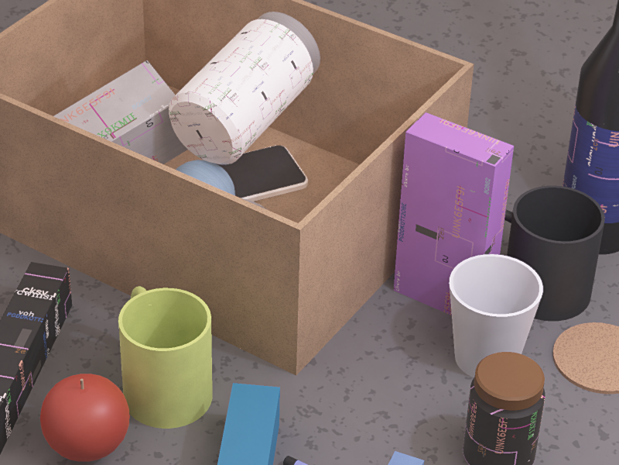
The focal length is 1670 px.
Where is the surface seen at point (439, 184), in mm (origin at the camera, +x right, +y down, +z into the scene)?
(115, -42, 1486)

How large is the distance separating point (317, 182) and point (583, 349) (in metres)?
0.343

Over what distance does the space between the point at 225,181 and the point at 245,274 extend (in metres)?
0.133

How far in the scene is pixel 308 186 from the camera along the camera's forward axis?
170.9 cm

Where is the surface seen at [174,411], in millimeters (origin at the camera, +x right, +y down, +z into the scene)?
(-116, 154, 1437)

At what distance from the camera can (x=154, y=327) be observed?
1.472 metres

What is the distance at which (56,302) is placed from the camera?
151.2 cm

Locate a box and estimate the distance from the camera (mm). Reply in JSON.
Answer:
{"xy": [448, 205], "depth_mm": 1493}

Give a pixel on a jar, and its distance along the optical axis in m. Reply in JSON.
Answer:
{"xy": [244, 87], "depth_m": 1.537}

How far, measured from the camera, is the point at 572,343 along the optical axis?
5.046 feet

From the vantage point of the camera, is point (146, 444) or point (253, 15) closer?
point (146, 444)

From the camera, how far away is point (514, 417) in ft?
4.460

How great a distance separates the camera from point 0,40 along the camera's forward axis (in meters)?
1.604

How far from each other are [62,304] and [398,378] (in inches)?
12.38

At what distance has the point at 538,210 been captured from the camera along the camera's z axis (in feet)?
5.194

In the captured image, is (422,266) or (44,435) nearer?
(44,435)

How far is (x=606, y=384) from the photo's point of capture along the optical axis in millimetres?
1498

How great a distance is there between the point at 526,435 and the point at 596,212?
0.883ft

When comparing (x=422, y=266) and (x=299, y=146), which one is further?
(x=299, y=146)
